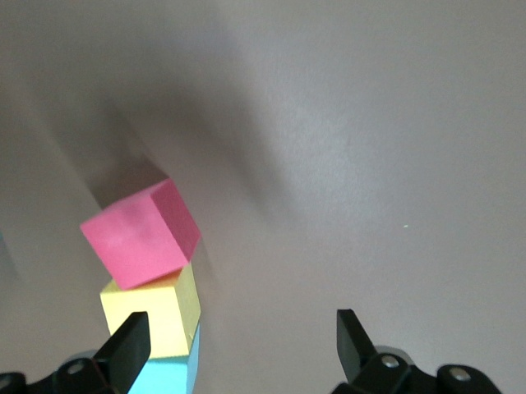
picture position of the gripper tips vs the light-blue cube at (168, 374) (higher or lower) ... higher
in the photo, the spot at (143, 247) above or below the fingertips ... above
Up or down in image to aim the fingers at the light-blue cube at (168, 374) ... down
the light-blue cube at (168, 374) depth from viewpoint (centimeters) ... 26.0
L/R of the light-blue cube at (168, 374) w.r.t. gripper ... left
